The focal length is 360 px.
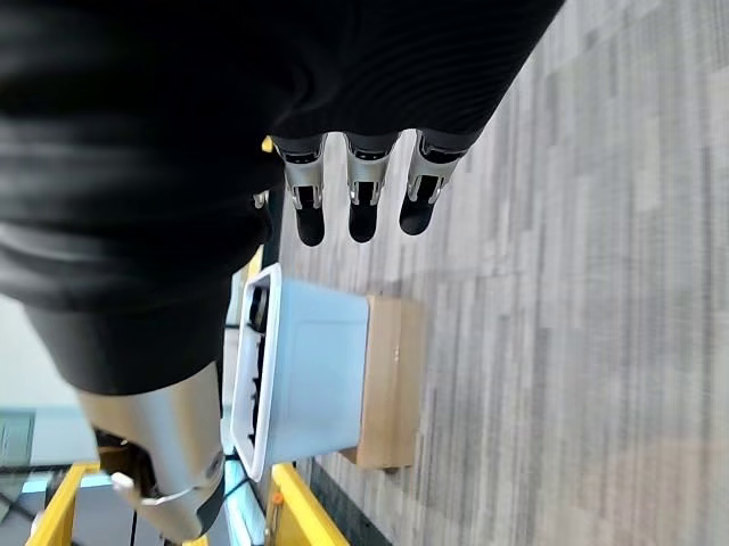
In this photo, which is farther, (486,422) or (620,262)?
(486,422)

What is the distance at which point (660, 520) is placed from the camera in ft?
1.322

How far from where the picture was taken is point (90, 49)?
1.66 inches

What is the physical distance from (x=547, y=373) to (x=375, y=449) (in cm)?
44.6

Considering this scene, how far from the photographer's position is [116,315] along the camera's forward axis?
6.2 cm

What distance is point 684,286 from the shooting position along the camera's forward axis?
15.63 inches

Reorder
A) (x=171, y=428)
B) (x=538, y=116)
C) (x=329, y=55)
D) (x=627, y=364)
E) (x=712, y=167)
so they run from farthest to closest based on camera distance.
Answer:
(x=538, y=116)
(x=627, y=364)
(x=712, y=167)
(x=171, y=428)
(x=329, y=55)

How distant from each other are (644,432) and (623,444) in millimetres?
30

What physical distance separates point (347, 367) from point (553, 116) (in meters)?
0.602

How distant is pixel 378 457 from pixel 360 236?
2.508 ft

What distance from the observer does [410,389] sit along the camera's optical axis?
0.812m

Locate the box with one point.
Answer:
(299, 369)

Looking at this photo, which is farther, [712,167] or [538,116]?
[538,116]

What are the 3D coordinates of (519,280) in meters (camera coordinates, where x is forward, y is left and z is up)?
(0.583, -0.279, 0.016)

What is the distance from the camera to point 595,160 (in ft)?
1.596

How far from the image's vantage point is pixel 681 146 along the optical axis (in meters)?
0.401

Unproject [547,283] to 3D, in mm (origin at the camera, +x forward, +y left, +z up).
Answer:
(542, -301, 10)

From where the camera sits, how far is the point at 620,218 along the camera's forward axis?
457mm
